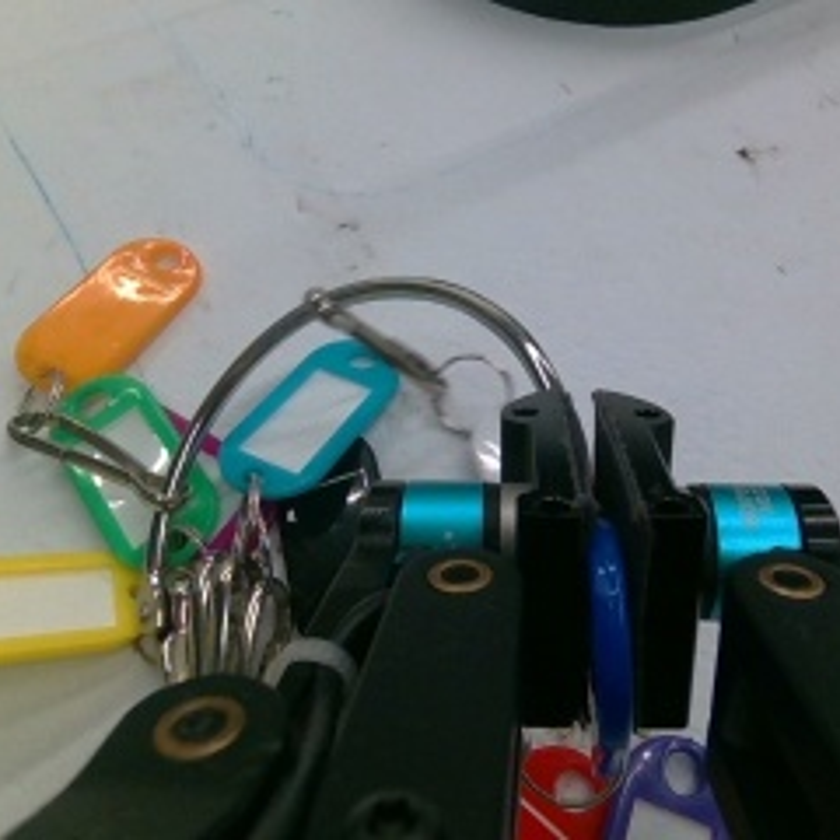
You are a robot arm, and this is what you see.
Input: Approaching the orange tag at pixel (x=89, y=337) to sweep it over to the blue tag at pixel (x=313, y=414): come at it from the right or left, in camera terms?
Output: left
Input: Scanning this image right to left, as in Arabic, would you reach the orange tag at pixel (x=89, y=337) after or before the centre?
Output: after
